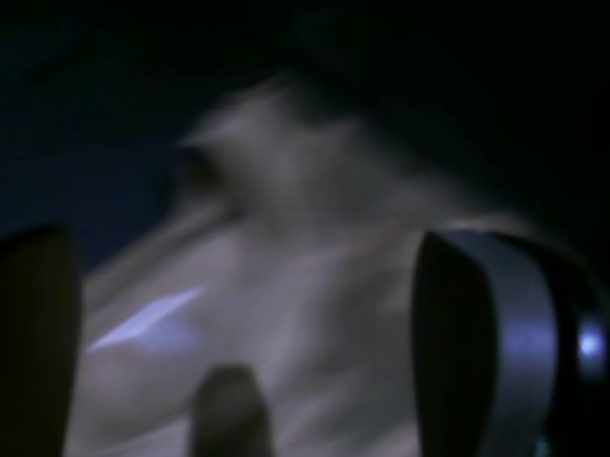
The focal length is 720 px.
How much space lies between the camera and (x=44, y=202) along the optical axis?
28.3 cm

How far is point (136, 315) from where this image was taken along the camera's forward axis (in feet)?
0.860

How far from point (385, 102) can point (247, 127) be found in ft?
0.193

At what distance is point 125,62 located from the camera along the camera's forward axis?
0.317m

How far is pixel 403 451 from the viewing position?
9.54 inches

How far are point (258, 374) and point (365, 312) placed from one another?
4.6cm

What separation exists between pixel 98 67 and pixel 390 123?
4.97 inches

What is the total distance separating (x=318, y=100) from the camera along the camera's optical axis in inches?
12.23

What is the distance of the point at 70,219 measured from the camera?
0.280 m

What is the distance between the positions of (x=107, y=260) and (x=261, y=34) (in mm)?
123

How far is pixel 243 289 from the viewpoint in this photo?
26.9cm

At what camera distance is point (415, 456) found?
24.2 cm

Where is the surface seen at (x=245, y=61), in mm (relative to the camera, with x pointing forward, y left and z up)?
(319, 26, 70)

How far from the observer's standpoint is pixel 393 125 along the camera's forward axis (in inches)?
12.07

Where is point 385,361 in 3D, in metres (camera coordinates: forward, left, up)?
(0.258, -0.029, -0.048)

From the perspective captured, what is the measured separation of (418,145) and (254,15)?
9.5 cm

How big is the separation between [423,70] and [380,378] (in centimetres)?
13.9

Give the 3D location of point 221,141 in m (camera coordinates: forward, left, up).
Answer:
(0.299, 0.034, 0.035)
